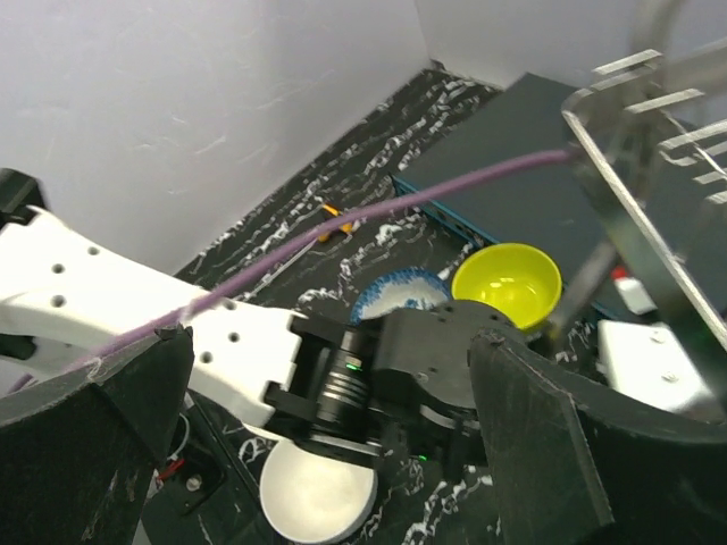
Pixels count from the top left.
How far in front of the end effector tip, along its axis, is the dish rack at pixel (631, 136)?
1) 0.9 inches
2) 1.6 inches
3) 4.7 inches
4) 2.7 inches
3) 4.7 inches
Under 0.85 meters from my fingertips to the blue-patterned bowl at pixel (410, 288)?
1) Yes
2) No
1) Yes
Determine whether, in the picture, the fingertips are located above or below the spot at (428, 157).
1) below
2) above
1) below
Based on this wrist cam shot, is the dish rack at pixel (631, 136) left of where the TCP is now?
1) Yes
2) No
2) No
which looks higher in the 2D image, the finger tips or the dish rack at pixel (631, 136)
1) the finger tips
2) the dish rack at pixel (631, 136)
2) the dish rack at pixel (631, 136)
